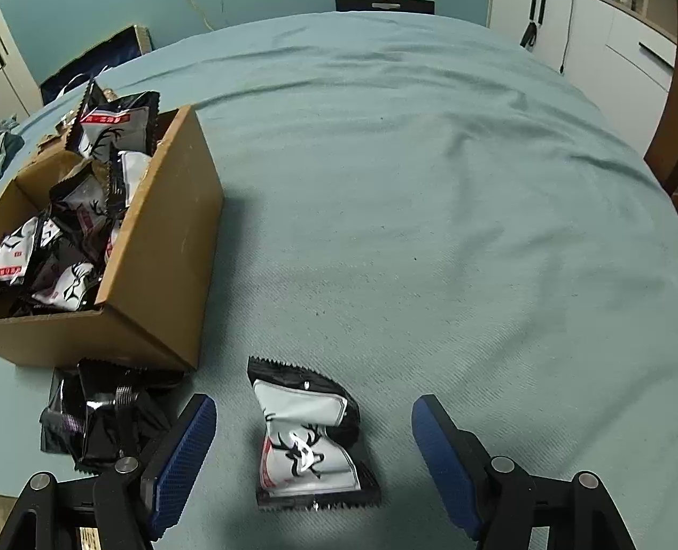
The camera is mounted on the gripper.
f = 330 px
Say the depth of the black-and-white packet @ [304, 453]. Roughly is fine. 0.10 m
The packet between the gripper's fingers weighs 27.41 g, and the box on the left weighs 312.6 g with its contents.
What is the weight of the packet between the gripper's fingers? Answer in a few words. 27.41 g
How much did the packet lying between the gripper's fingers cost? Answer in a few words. Can't tell from the photo
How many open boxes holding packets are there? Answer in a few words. Just one
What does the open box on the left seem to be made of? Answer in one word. Cardboard
